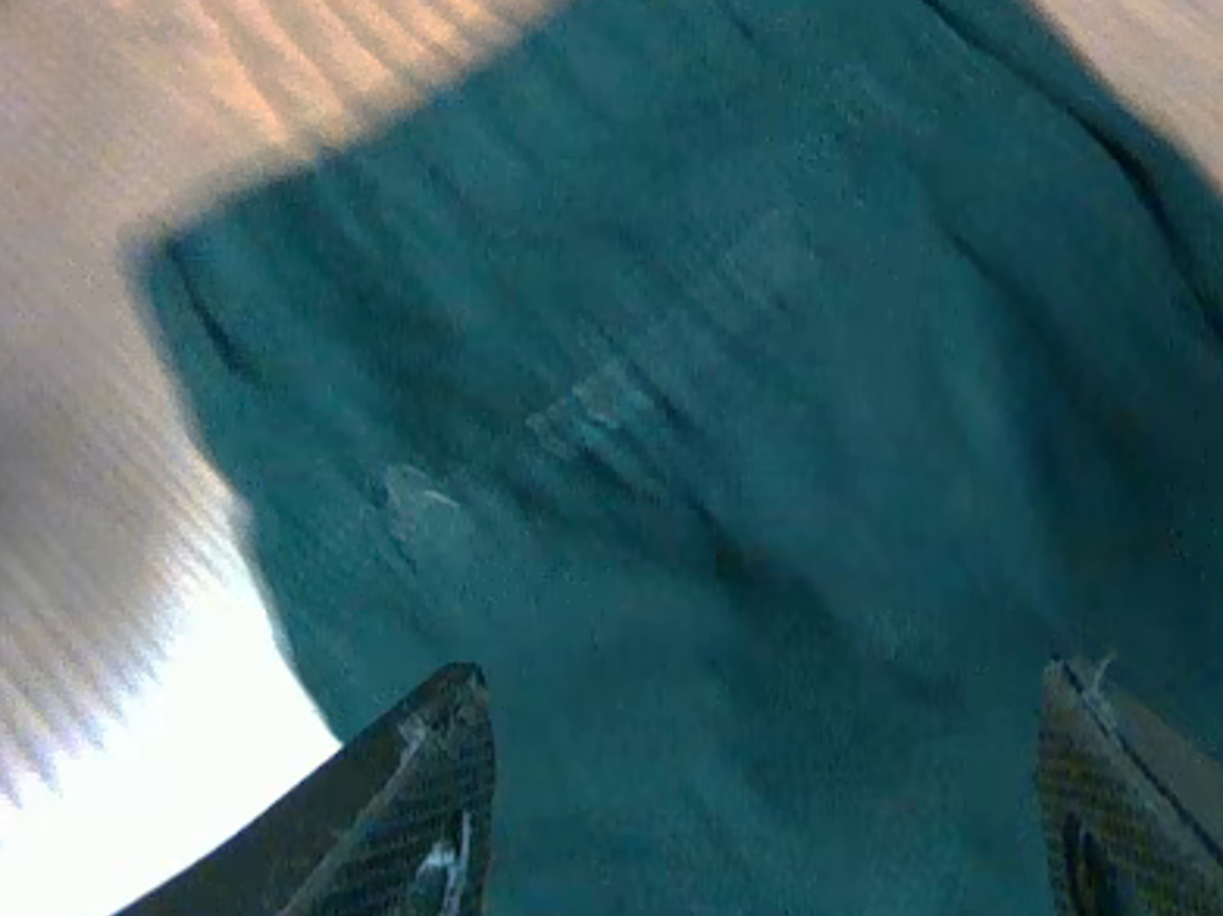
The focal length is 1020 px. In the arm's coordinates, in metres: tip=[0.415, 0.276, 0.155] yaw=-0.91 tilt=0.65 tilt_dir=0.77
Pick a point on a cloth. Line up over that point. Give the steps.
Cloth: pixel (771, 389)
Going straight down, the gripper lands at: (809, 648)
Offset right in the picture ≈ -0.009 m
Offset up in the picture ≈ 0.064 m
Picture right, in the arm's axes = (cos(yaw), sin(yaw)) = (cos(-0.91), sin(-0.91)) = (0.614, -0.790)
Picture up, in the arm's axes = (-sin(yaw), cos(yaw)) = (0.790, 0.614)
Move = offset right × picture right + offset up × picture up = -0.009 × (0.614, -0.790) + 0.064 × (0.790, 0.614) = (0.045, 0.046) m
Target = tip + move = (0.415, 0.276) + (0.045, 0.046) = (0.460, 0.322) m
Length of the move = √(0.045² + 0.046²) = 0.064 m
Lined up to begin with (within 0.02 m)? 0.064 ≥ 0.02, so no
